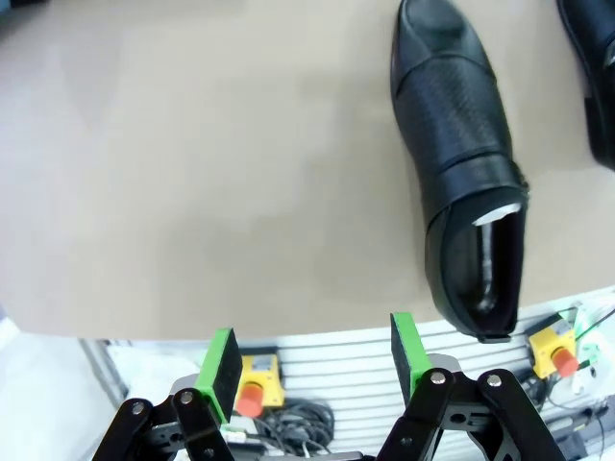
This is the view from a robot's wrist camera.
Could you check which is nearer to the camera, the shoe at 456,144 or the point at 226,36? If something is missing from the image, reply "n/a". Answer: The shoe at 456,144
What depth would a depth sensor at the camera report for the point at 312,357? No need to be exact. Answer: About 21 inches
